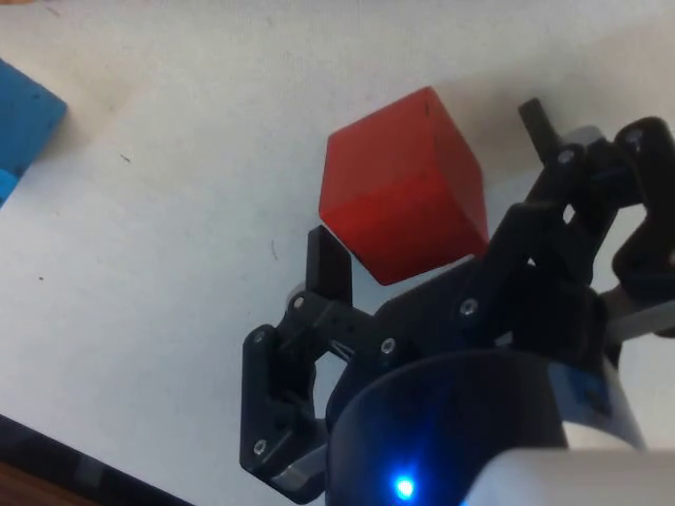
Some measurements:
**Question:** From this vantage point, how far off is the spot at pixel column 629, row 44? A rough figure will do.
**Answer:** around 234 mm

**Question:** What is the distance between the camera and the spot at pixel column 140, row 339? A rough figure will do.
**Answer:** around 399 mm

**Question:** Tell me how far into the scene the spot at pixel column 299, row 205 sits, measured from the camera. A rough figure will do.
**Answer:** around 304 mm

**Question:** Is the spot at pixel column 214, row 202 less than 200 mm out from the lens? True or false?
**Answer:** false

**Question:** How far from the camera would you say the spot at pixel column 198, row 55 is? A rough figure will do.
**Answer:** around 249 mm

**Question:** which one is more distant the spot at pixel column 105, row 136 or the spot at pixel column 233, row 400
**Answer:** the spot at pixel column 233, row 400

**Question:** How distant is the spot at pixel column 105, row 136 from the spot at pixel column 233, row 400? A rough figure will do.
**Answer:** around 225 mm

